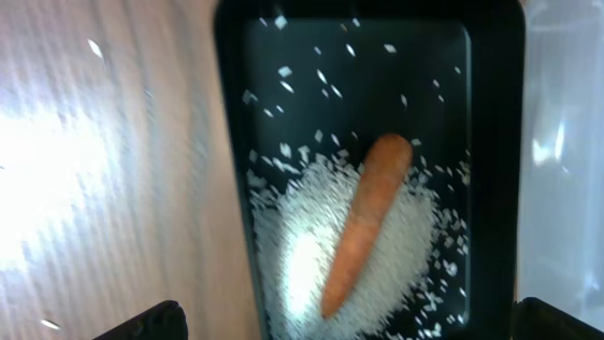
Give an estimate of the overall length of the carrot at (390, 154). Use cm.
about 12.9 cm
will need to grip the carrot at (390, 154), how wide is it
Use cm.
about 2.2 cm
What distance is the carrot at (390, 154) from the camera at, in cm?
about 21.4 cm
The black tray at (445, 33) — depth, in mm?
about 240 mm
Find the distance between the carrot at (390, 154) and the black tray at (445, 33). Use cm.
about 9.9 cm
